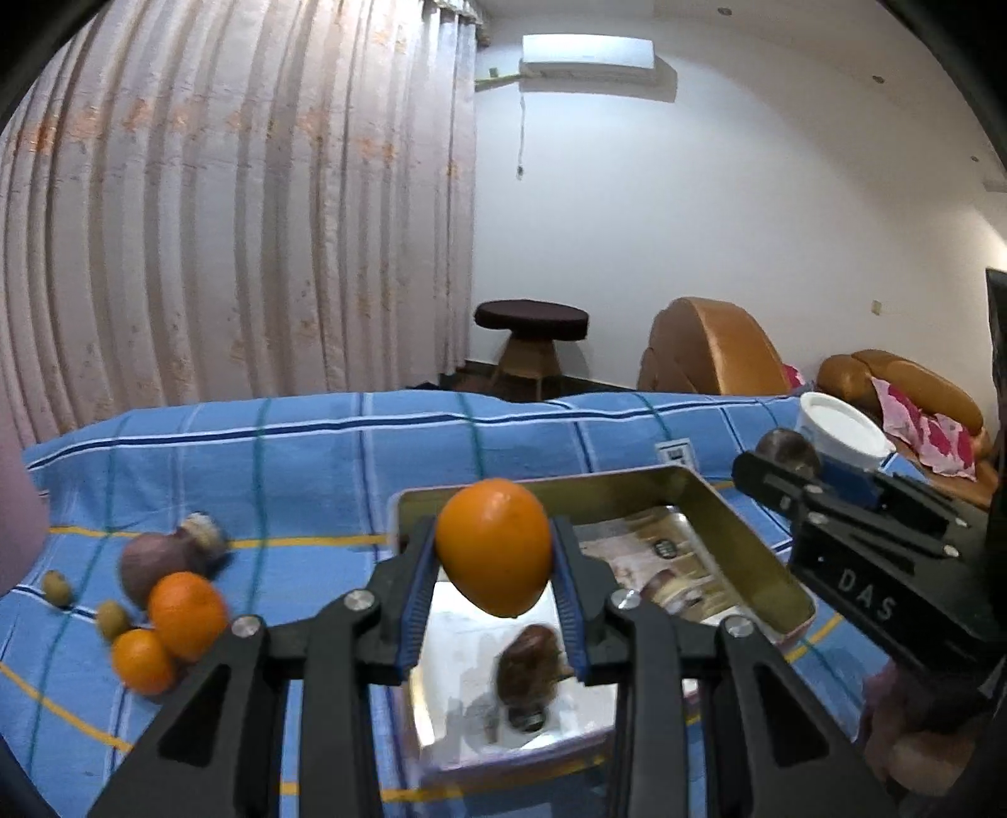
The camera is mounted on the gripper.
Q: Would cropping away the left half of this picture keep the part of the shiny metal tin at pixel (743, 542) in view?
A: Yes
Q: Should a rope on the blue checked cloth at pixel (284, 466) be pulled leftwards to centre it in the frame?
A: No
